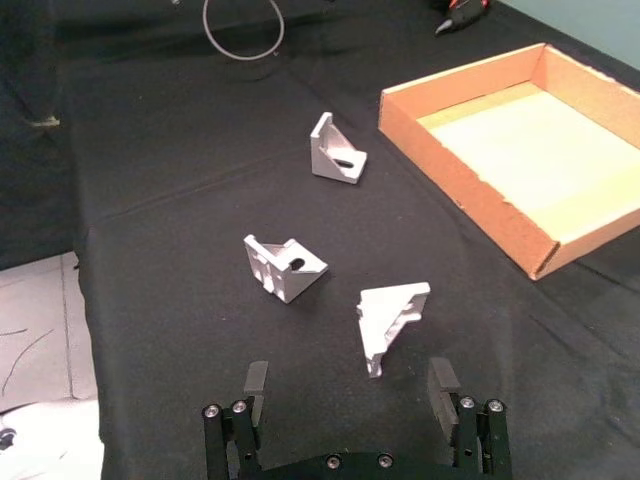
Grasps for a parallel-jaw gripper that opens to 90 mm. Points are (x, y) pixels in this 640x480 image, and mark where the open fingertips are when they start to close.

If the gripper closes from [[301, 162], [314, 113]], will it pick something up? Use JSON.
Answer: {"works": false, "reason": "finger_hits_object"}

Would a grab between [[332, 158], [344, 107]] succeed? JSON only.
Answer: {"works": false, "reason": "finger_hits_object"}

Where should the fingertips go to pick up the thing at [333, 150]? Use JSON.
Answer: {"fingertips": [[315, 188], [349, 129]]}

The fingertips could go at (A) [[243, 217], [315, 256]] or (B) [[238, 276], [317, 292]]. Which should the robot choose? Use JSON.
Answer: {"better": "B", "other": "misses"}

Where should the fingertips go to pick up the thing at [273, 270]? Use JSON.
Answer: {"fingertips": [[243, 252], [320, 297]]}

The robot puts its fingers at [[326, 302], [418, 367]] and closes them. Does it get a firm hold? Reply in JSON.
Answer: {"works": true}

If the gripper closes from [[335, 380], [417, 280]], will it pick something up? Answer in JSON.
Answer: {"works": true}

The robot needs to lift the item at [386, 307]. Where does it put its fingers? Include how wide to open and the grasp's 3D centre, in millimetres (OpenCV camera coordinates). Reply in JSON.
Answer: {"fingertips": [[343, 301], [413, 349]], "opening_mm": 51, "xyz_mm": [35, 51, 241]}

